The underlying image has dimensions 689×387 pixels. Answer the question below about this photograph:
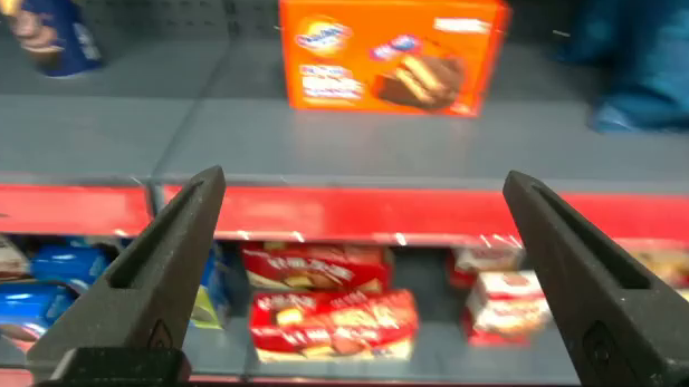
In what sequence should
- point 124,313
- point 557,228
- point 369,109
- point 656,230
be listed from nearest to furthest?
1. point 124,313
2. point 557,228
3. point 656,230
4. point 369,109

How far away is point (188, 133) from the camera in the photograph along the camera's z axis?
31.0cm

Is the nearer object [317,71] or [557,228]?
[557,228]

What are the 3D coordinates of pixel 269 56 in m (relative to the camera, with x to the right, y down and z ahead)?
(-0.084, -0.155, 0.413)

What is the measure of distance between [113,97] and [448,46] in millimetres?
320

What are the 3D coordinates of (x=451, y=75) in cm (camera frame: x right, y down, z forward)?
(8.5, -9.3, 28.8)

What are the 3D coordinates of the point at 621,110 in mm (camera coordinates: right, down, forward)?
(229, -69, 302)

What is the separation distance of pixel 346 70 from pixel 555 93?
7.70 inches

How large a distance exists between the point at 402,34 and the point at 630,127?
0.20m

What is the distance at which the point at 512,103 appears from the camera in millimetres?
326

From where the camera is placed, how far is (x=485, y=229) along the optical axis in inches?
10.04

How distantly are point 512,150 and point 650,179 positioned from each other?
3.55 inches

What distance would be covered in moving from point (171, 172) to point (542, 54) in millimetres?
385

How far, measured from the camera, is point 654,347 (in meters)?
0.07

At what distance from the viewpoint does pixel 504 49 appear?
0.41m

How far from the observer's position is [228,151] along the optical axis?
28.9cm

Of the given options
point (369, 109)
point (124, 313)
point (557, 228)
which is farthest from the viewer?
point (369, 109)

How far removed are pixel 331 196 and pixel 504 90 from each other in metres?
0.20

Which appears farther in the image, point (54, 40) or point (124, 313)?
point (54, 40)

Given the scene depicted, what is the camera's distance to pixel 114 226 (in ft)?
0.90

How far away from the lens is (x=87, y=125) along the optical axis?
0.33 m

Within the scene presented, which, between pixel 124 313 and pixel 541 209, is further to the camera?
pixel 541 209

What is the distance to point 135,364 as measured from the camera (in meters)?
0.06
